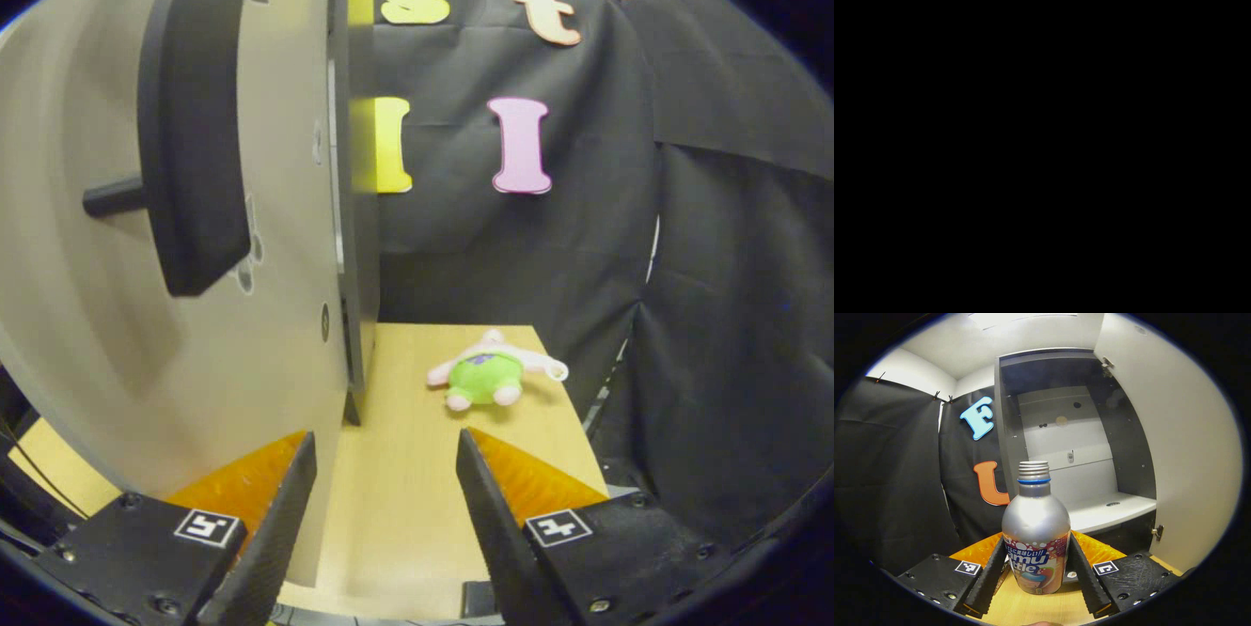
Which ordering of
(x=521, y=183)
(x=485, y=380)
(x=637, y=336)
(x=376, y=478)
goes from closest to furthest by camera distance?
(x=376, y=478) → (x=485, y=380) → (x=521, y=183) → (x=637, y=336)

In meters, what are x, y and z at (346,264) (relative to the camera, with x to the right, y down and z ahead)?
(-0.070, -0.055, 0.335)

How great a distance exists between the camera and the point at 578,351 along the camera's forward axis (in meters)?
0.799

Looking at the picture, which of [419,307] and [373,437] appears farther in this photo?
[419,307]

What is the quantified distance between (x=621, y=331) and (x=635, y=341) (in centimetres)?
5.3

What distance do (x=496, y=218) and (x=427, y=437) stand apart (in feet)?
1.594

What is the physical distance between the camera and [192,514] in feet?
0.197

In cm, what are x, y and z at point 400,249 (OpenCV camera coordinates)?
(-3.2, -14.9, 70.0)

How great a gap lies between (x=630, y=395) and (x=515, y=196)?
25.69 inches

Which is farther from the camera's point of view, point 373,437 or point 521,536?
point 373,437

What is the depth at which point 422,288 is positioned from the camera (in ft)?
2.419

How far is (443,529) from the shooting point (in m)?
0.331

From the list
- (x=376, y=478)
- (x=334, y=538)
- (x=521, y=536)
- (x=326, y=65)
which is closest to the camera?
(x=521, y=536)

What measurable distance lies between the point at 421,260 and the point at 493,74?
0.492 m

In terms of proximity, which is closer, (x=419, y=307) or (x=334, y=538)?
(x=334, y=538)

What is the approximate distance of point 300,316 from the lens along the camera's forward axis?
22.2 centimetres

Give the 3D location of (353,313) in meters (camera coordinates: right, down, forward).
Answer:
(-0.069, 0.001, 0.366)

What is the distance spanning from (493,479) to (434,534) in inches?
12.63

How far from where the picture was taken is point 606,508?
2.78 inches

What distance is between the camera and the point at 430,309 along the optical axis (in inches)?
29.84

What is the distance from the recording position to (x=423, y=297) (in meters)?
0.746

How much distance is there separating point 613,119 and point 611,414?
33.95 inches

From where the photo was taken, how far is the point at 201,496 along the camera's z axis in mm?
76
